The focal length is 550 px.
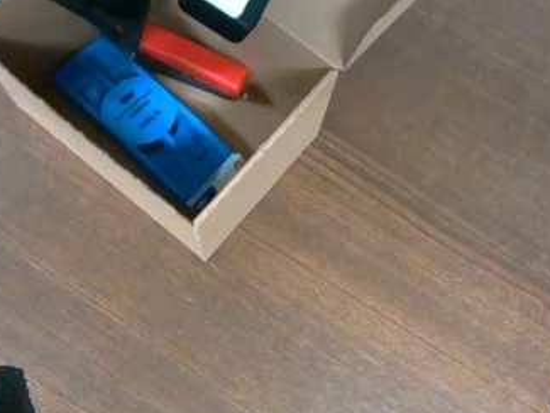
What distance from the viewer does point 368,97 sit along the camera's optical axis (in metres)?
0.450

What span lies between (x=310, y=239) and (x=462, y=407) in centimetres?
16.0

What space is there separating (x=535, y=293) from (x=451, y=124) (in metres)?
0.149

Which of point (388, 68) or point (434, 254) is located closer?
point (434, 254)

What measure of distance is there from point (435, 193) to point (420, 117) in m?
0.066

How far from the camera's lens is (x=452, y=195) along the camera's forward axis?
0.430 m

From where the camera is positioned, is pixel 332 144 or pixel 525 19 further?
pixel 525 19

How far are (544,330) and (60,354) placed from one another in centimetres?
34.8

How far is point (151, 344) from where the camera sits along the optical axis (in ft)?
1.264

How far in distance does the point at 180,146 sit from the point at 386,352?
211mm

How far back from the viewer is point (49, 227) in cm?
40.4

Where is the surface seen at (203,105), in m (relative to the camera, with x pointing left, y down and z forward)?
(0.056, -0.080, 0.438)

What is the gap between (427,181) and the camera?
432 millimetres

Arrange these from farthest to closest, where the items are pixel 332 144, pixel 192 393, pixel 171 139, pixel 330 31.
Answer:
pixel 332 144
pixel 171 139
pixel 192 393
pixel 330 31

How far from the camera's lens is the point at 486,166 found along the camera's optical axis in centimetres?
43.9

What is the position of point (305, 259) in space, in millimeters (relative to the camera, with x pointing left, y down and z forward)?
(-23, 39, 408)

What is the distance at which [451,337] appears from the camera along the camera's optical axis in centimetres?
39.9

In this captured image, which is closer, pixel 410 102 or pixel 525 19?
pixel 410 102

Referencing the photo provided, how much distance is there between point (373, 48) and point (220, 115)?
0.144 meters

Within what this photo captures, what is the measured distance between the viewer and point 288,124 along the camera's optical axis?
325mm

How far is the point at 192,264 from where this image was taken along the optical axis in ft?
1.320

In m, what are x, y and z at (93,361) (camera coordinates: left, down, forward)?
(0.122, 0.105, 0.380)

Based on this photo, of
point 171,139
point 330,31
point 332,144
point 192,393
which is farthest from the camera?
point 332,144
